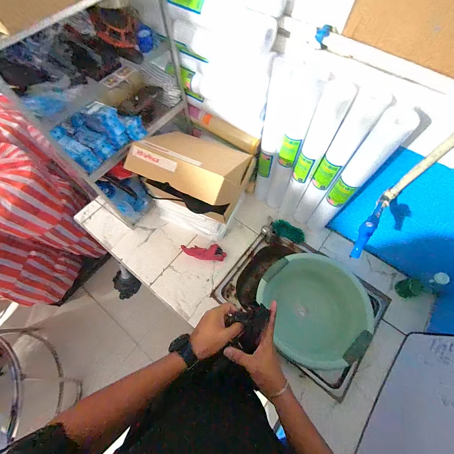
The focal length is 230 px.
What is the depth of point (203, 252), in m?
0.808
